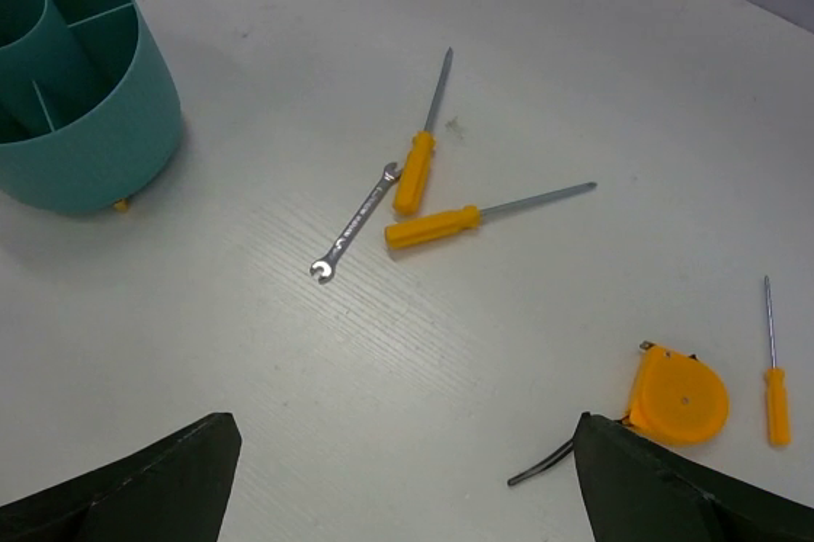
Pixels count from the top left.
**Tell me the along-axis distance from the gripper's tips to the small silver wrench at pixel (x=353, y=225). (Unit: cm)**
25.1 cm

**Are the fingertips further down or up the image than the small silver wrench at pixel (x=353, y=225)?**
down

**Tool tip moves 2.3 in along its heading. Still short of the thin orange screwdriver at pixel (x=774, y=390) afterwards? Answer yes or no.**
yes

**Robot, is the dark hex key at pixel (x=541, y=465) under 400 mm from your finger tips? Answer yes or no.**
yes

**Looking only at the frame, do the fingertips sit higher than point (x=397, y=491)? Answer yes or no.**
yes

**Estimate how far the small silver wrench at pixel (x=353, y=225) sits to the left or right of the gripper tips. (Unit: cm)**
left: 3.6 cm

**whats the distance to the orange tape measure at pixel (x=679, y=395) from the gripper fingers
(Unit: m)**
0.266 m

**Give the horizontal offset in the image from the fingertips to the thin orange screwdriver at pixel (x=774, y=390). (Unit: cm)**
right: 23.9 cm

